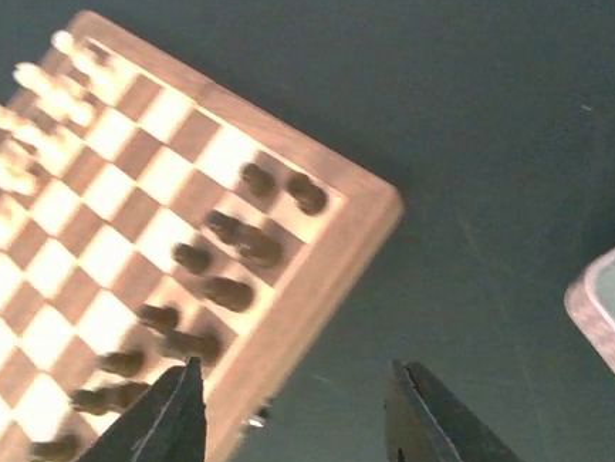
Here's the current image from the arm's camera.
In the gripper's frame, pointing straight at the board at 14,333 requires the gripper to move down.
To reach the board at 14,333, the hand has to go left.
